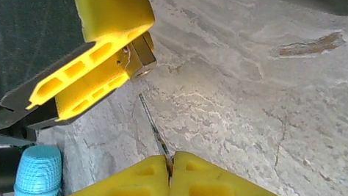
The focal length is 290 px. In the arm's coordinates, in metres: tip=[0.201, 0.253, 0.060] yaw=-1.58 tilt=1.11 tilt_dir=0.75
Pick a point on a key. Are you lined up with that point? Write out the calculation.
Key: at (152, 125)
Spot straight below the gripper: (258, 161)
Offset right in the picture: about -0.071 m
Offset up in the picture: about 0.018 m
Picture right, in the arm's axes = (cos(yaw), sin(yaw)) = (cos(-1.58), sin(-1.58)) = (-0.009, -1.000)
Picture up, in the arm's axes = (-sin(yaw), cos(yaw)) = (1.000, -0.009)
Move = offset right * picture right + offset up * picture up = -0.071 * (-0.009, -1.000) + 0.018 * (1.000, -0.009) = (0.019, 0.071) m
Goal = tip + move = (0.201, 0.253) + (0.019, 0.071) = (0.220, 0.324) m
Distance to move = sqrt(0.019^2 + 0.071^2) = 0.073 m
Lined up (within 0.02 m)? 0.073 >= 0.02, so no
